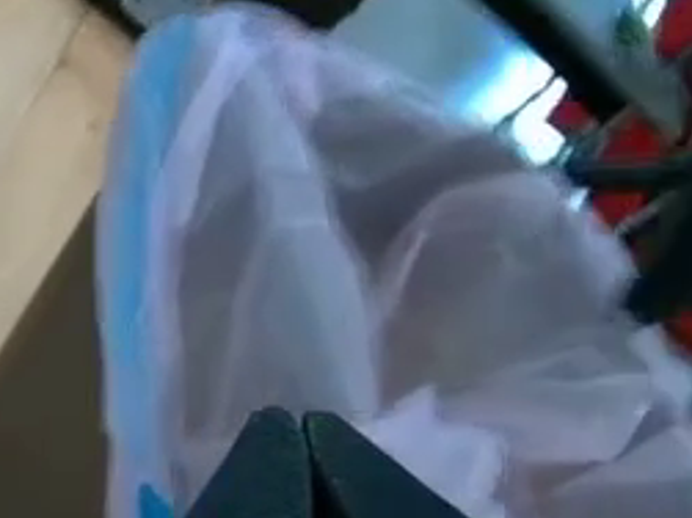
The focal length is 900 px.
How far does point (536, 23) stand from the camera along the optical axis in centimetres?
103.0

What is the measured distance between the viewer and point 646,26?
1.26m

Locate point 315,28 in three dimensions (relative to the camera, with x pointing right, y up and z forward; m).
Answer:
(-0.023, 0.158, 0.627)

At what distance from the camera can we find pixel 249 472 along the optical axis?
83 millimetres

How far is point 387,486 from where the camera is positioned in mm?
82

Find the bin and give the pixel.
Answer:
(307,304)

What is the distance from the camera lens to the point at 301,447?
9.1 centimetres

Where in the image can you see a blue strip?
[136, 345]

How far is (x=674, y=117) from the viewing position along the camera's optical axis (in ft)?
3.58

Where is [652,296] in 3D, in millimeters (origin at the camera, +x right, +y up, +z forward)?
(78, -10, 243)

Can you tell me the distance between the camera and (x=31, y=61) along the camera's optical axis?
1.858ft

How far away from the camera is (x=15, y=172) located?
49.9 cm
